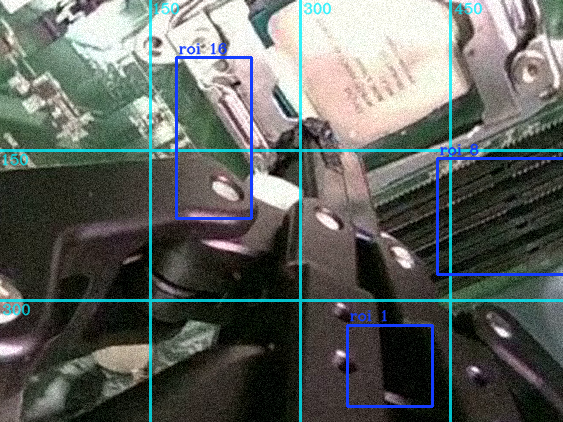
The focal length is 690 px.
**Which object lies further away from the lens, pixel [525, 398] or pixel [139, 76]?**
pixel [139, 76]

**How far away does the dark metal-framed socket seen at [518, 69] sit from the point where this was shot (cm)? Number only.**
17.6

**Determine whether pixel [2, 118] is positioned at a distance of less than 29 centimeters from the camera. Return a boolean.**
true

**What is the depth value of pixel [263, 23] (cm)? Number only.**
17.0

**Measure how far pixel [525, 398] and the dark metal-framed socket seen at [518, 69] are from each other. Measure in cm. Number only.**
9.5

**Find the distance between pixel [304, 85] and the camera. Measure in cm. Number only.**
17.7

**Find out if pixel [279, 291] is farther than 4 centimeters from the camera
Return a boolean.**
true

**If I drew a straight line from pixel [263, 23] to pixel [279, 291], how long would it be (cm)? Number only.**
8.8

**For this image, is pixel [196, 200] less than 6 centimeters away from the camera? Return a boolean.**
false

